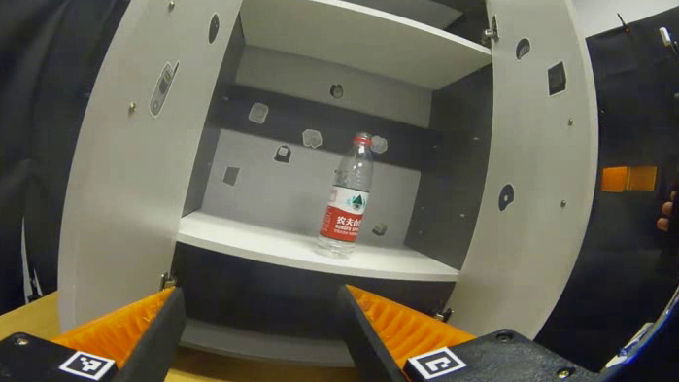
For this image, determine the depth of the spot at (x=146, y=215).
23.8 cm.
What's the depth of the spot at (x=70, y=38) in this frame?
58.3 cm.
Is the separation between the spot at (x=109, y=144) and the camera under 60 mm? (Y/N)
N.
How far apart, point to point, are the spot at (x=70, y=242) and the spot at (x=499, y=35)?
66.6 cm.
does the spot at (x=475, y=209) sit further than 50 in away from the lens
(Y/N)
N.
